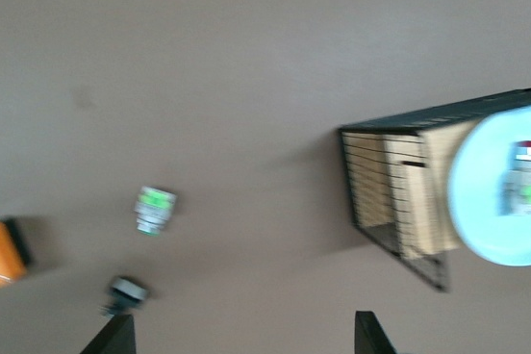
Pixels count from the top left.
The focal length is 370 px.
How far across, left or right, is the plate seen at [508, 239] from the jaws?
right: 11 inches
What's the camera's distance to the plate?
17 inches
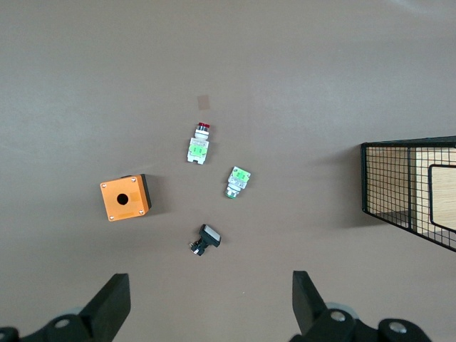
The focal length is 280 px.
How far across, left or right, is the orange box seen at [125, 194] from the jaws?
left: 8 inches
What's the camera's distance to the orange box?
21 inches
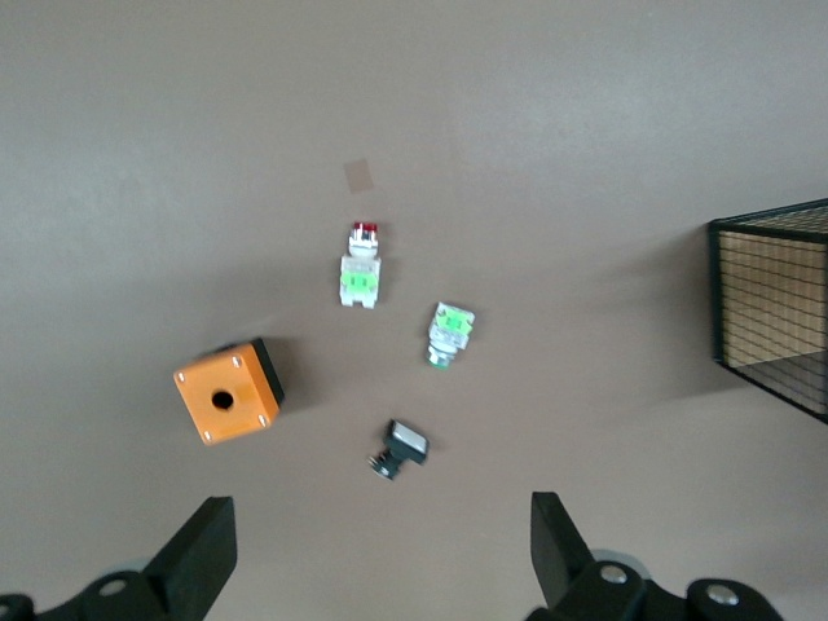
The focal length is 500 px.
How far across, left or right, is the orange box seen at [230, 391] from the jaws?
left: 7 inches
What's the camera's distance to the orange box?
19 inches
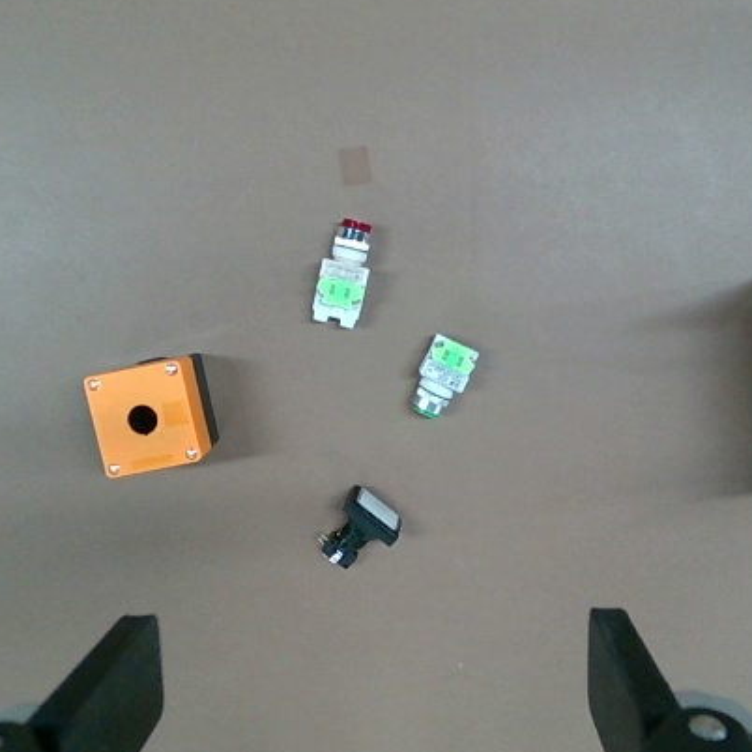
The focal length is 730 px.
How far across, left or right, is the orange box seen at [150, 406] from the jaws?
left: 8 inches
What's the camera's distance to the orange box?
21 inches
